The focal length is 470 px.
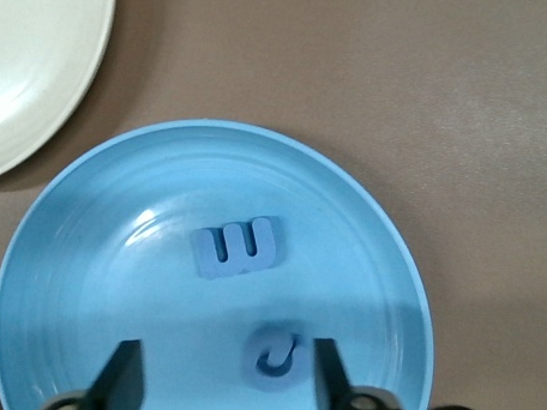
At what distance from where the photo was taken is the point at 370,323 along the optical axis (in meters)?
0.212

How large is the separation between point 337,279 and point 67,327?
13.2cm

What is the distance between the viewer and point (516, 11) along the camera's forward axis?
20.5 centimetres

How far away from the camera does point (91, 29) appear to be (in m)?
0.215

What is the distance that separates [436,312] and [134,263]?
14.3 centimetres

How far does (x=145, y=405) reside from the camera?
0.746 ft

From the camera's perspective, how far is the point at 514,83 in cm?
20.7

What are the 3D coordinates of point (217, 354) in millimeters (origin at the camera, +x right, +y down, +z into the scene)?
(-27, 71, 223)

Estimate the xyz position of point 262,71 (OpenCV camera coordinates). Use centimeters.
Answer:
(-0.5, -6.3, 21.7)

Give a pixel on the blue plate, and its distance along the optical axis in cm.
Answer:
[88,308], 22.5 cm

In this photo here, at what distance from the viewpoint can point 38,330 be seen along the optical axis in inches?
8.59

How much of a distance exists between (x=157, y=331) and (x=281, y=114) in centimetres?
12.0

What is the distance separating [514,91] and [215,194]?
0.466ft

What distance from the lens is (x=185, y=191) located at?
0.712ft

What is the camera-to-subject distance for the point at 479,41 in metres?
0.207
